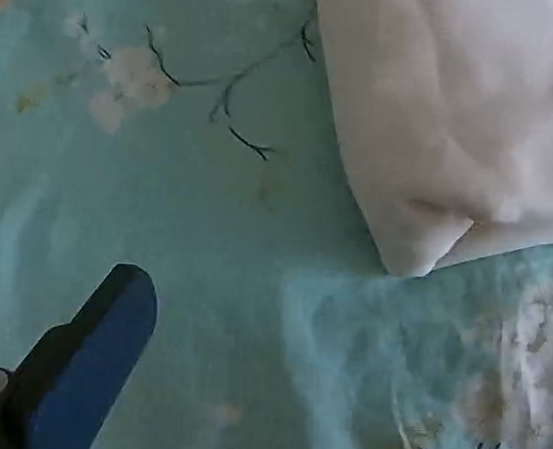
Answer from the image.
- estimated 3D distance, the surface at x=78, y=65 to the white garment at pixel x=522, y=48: 22.3 cm
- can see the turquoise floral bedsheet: true
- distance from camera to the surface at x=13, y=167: 24.1 cm
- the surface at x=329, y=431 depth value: 18.9 cm
